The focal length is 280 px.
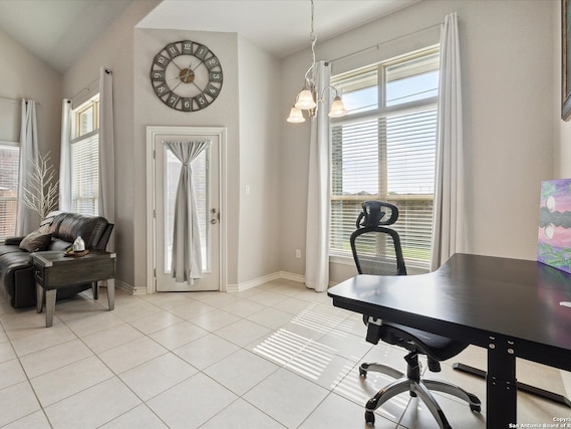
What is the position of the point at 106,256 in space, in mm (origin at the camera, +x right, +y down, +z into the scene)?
(-1934, 456, 2984)

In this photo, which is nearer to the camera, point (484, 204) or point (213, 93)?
point (484, 204)

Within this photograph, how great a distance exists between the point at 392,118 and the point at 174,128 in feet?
8.72

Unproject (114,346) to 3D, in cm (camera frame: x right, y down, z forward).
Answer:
(-141, 109, 229)

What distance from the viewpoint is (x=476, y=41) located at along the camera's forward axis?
277 centimetres

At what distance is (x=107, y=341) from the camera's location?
7.77ft

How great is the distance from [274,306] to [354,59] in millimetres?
3160

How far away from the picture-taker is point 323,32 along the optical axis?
362 centimetres

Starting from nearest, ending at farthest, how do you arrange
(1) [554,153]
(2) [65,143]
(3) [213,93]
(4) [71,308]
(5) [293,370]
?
(5) [293,370] → (1) [554,153] → (4) [71,308] → (3) [213,93] → (2) [65,143]

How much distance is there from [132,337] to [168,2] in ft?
11.2

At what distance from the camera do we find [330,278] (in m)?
3.89

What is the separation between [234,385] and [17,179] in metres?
5.91

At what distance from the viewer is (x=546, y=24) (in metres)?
2.46

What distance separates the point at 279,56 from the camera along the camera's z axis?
424cm

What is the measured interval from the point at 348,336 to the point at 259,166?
248 centimetres

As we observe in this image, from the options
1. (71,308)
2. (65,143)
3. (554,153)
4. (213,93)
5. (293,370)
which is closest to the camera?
(293,370)

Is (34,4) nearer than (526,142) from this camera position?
No

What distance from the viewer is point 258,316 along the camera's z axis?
2.95 metres

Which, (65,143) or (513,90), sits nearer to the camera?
(513,90)

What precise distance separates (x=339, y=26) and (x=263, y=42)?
3.36 ft

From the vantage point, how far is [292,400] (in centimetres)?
172

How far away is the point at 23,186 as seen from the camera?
5.03m

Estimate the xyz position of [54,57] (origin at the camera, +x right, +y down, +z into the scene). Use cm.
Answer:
(-430, -291, 509)
